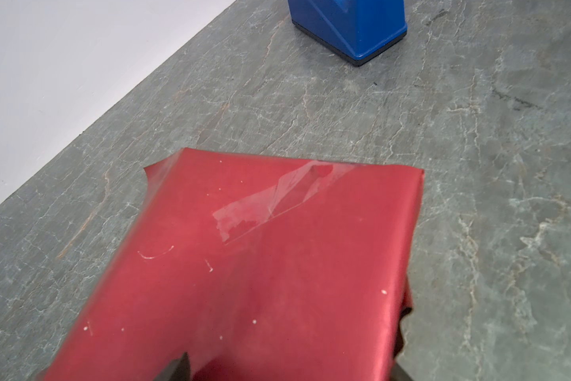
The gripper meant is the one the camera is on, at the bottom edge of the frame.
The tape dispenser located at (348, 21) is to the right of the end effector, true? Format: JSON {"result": true}
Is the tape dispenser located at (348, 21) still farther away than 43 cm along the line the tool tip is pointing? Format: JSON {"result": false}
